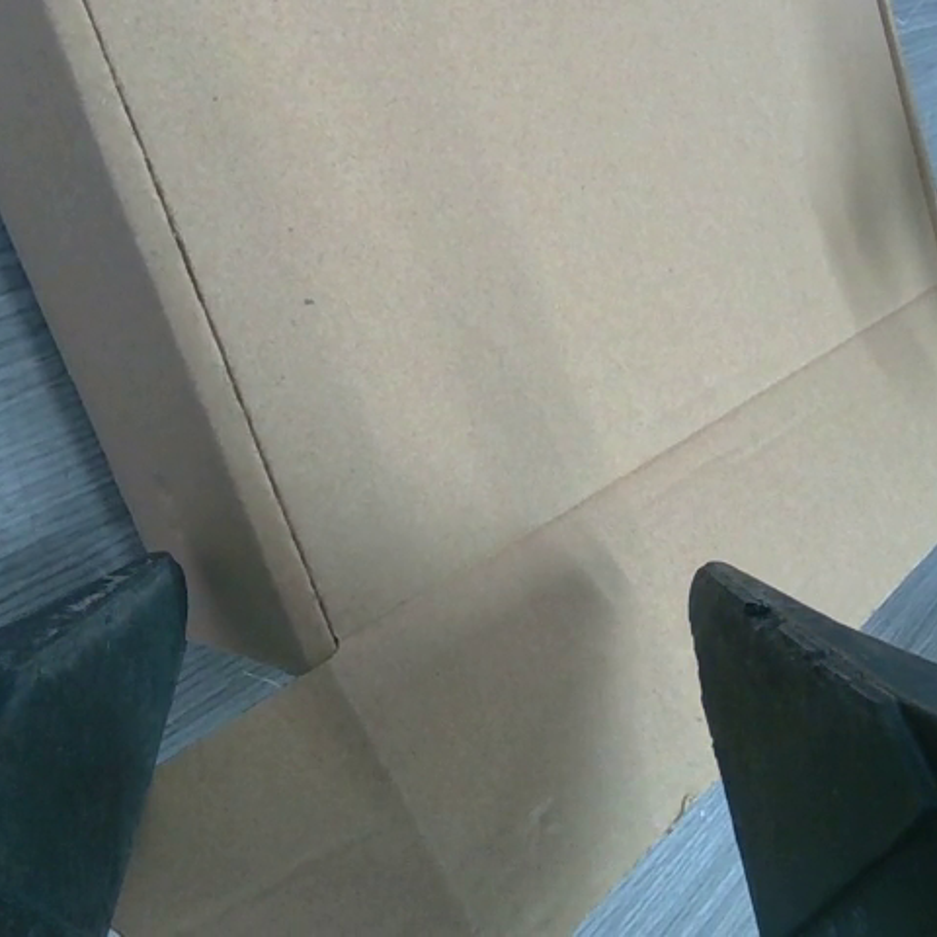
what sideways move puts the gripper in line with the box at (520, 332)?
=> Should be 1.6 cm to the right.
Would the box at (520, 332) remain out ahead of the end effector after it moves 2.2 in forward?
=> No
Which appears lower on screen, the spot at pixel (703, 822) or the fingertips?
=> In the picture, the spot at pixel (703, 822) appears lower than the fingertips.
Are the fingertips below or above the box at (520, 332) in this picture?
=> The fingertips appear below the box at (520, 332) in the picture.
